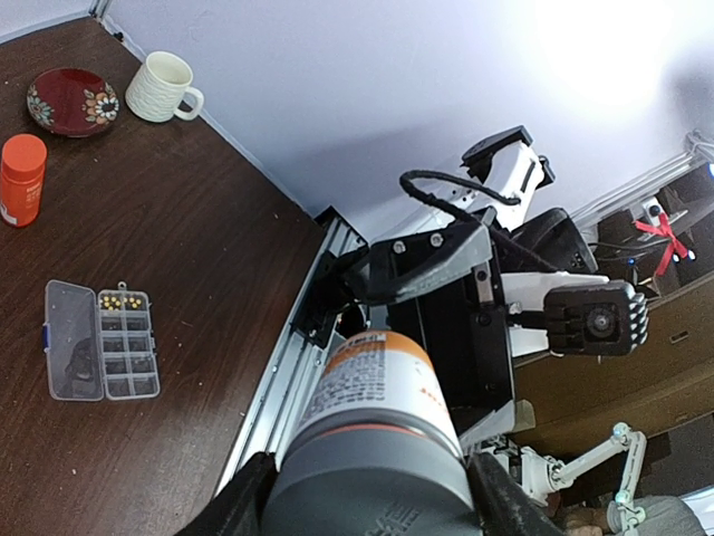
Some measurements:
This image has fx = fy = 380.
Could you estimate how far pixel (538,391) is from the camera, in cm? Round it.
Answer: Pixel (538,391) sits about 268cm away.
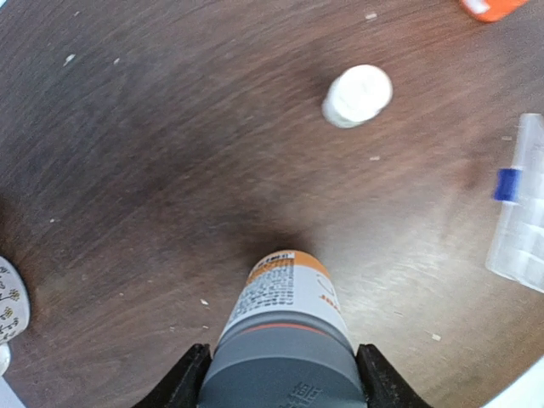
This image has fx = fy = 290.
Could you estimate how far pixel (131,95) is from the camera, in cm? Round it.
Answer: Pixel (131,95) sits about 18cm away.
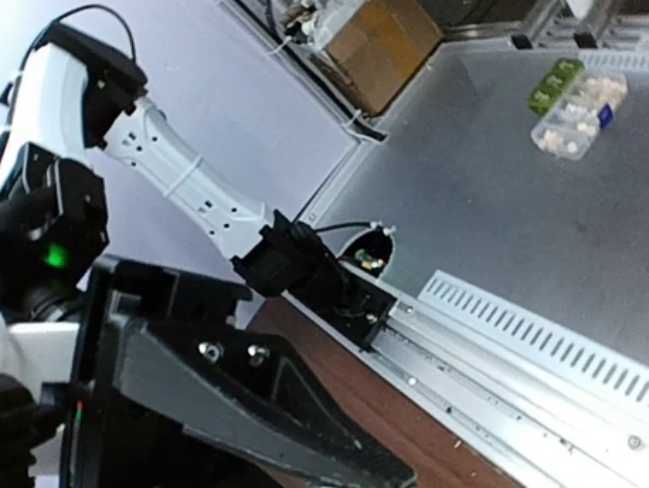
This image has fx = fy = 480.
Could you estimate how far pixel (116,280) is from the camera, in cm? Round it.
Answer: Pixel (116,280) sits about 13cm away.
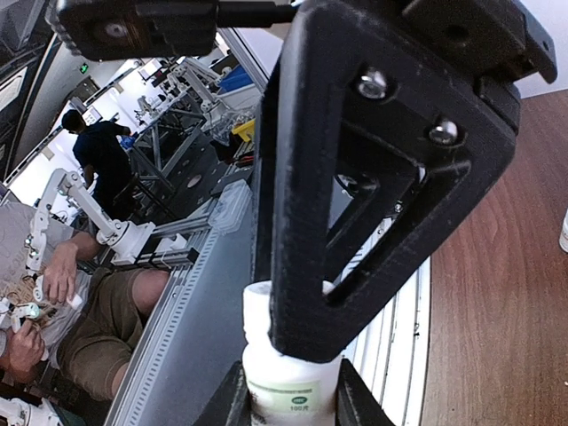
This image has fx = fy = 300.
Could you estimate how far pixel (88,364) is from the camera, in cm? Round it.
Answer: Pixel (88,364) sits about 62cm away.
